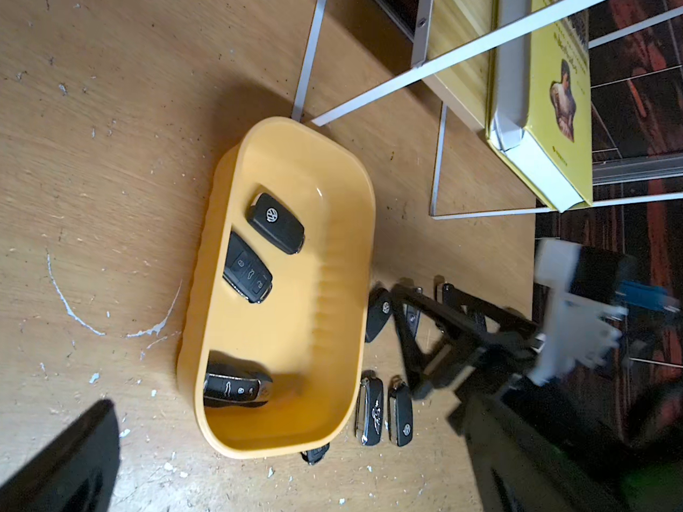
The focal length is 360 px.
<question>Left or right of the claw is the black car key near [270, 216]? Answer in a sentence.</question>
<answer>Relative to the gripper, the black car key near [270, 216] is on the left.</answer>
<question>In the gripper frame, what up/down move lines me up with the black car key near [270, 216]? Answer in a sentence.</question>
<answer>The up/down move of the end effector in its own frame that lines it up with the black car key near [270, 216] is 7.8 cm down.</answer>
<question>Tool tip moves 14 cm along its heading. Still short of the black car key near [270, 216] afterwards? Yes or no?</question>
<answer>yes</answer>
